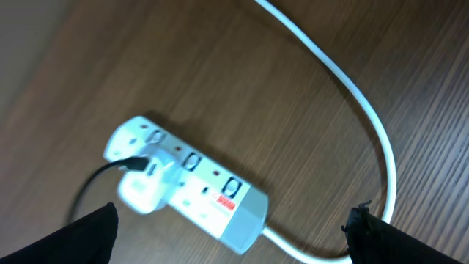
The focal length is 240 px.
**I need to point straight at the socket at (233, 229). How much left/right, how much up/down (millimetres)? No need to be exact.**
right by 1 and down by 124

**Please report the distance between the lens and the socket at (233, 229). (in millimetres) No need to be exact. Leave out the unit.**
247

